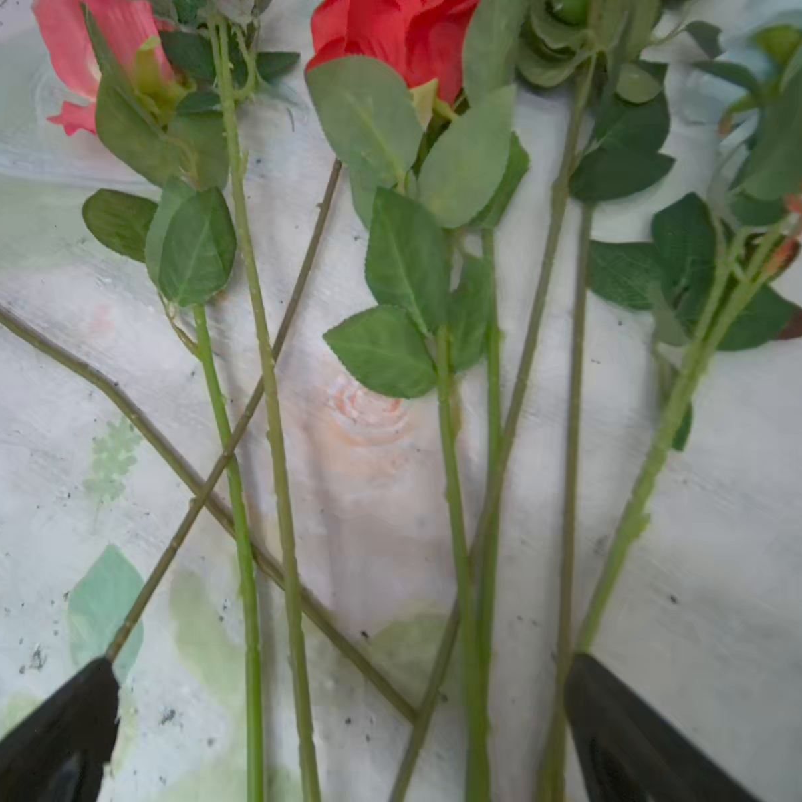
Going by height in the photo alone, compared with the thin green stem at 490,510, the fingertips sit lower.
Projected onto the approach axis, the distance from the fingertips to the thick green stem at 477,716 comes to 27 millimetres.
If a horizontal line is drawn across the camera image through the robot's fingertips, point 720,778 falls below it.
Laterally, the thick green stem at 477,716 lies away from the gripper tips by 44 millimetres to the right.
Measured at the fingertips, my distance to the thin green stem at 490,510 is 95 millimetres.
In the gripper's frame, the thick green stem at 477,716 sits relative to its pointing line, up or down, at 57 millimetres down.
